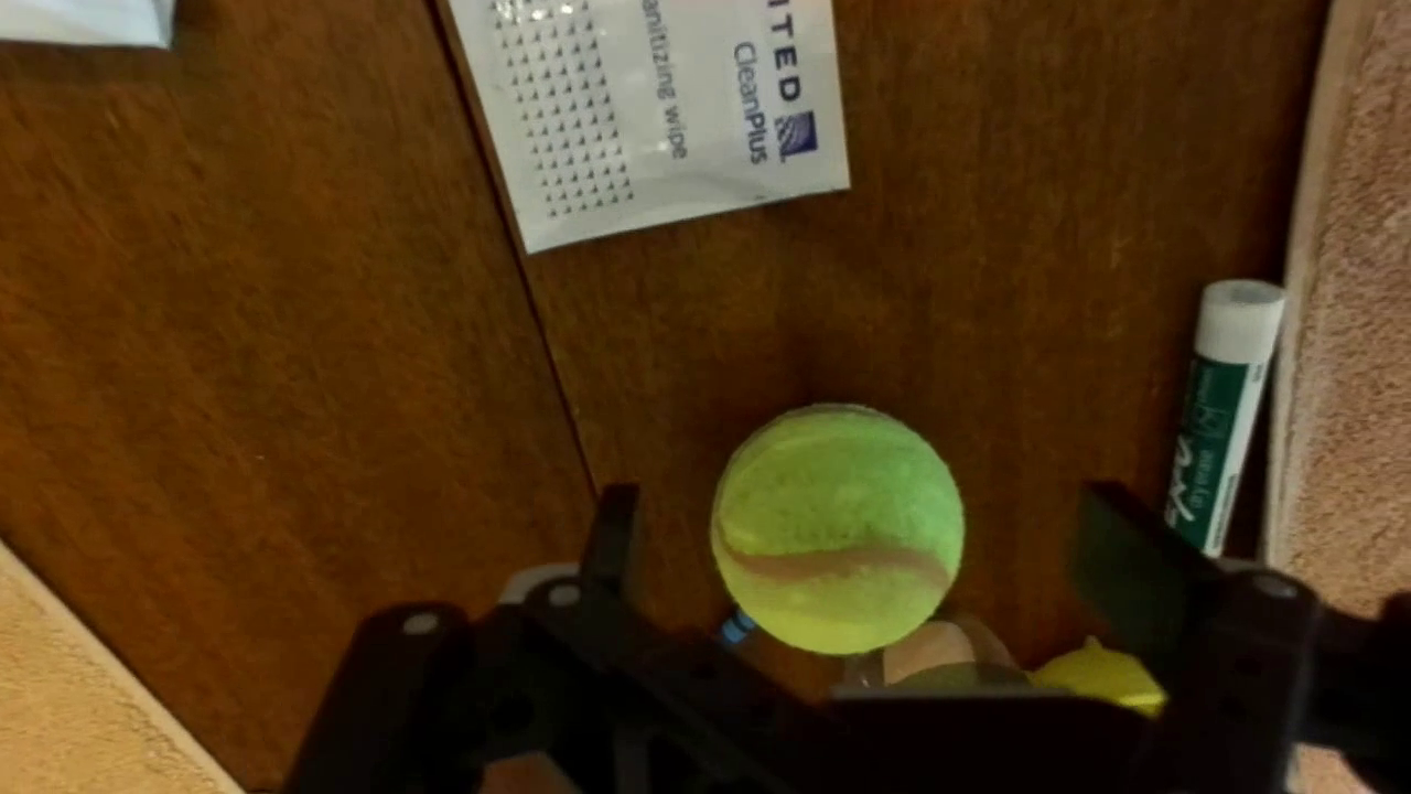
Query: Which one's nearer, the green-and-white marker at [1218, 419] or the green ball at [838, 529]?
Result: The green ball
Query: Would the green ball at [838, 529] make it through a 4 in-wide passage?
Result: Yes
